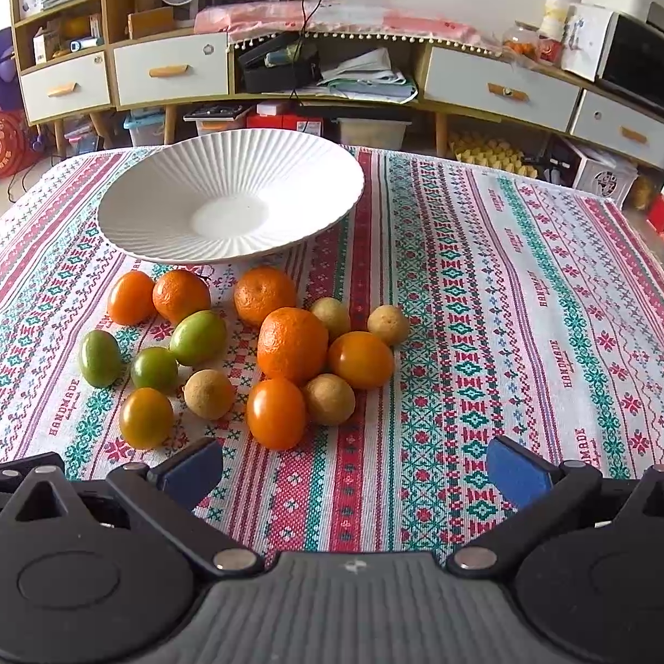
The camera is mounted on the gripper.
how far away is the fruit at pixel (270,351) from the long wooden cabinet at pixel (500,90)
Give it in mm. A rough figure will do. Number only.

1120

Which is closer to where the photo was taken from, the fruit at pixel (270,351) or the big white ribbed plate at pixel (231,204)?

fruit

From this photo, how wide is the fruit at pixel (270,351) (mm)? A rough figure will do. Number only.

35

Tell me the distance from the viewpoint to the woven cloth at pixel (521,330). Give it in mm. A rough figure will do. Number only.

263

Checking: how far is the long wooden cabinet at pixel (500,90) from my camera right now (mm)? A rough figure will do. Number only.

928

